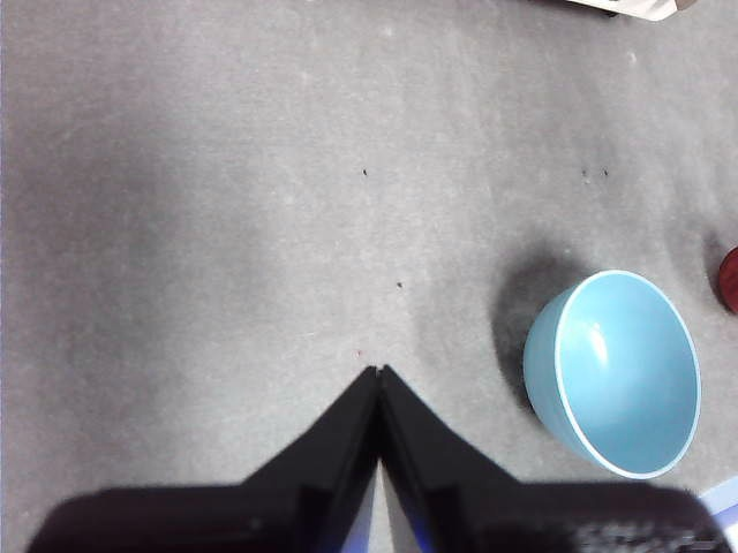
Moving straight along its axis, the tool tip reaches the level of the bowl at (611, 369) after 22.0 centimetres.
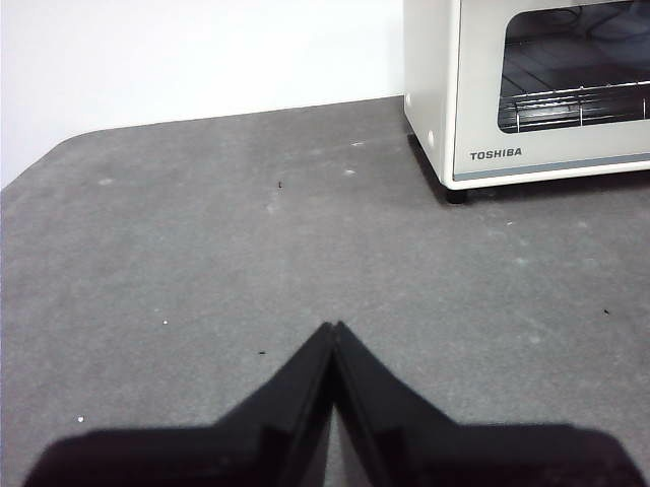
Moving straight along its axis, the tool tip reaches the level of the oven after 26.6 centimetres.
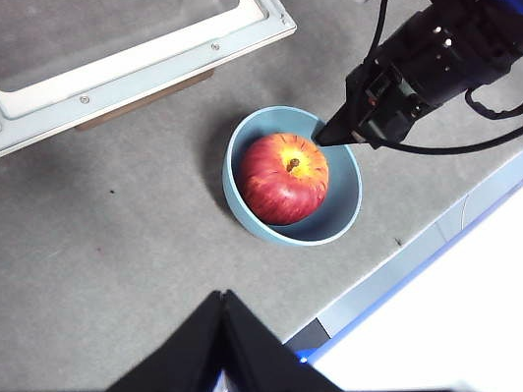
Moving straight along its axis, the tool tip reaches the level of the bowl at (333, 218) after 24.8 centimetres.
